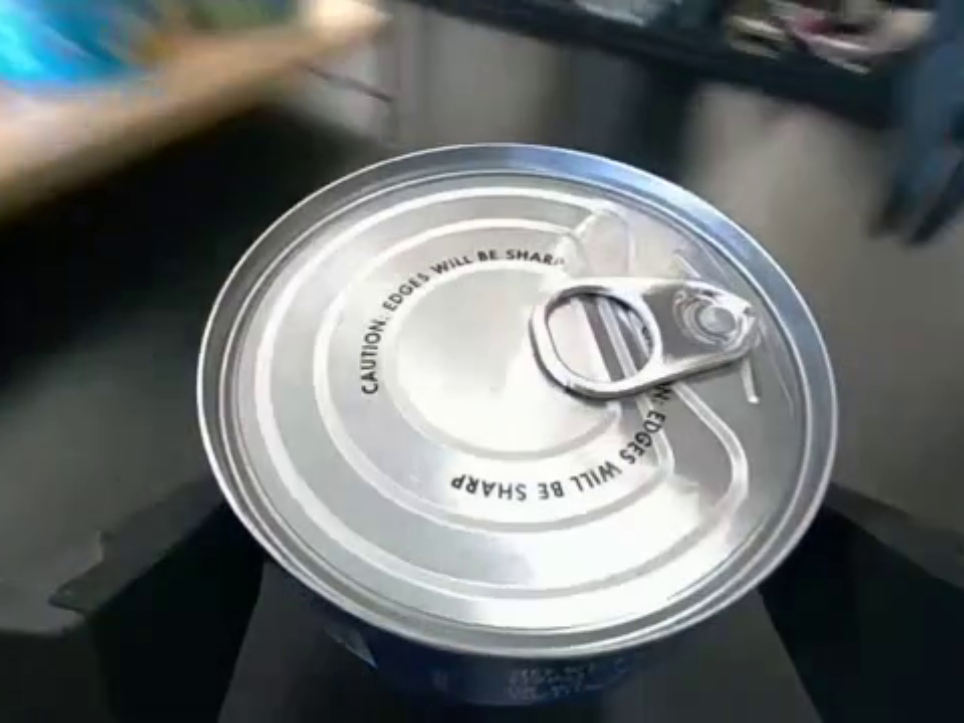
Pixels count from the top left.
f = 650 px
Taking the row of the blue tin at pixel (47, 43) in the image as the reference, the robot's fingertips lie below it.
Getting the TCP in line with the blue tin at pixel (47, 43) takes 15.9 cm to the left and 8.7 cm up.
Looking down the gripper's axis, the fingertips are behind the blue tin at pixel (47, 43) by 16.7 cm.
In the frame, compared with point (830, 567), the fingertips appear higher.
